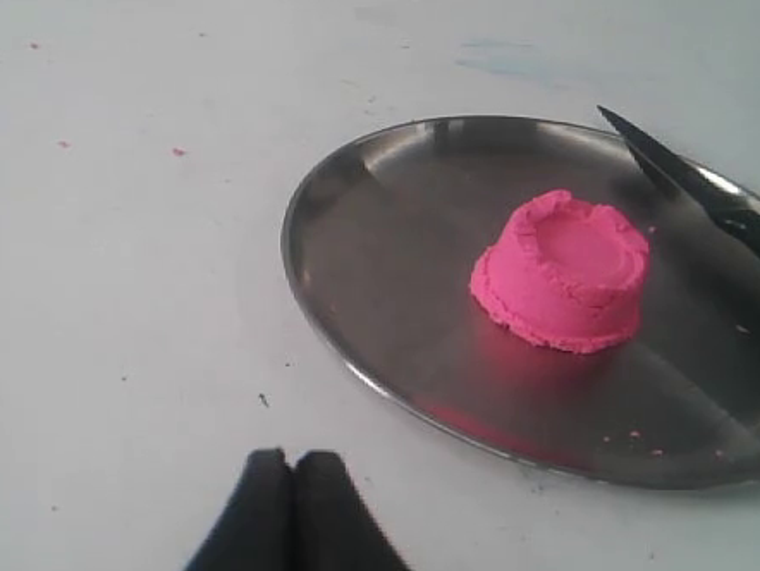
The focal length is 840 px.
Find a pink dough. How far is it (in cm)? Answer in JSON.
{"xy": [564, 270], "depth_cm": 35.1}
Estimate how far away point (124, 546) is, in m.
0.271
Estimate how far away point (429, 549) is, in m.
0.277
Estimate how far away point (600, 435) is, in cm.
32.0
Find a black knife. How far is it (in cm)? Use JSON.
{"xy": [726, 221], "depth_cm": 41.7}
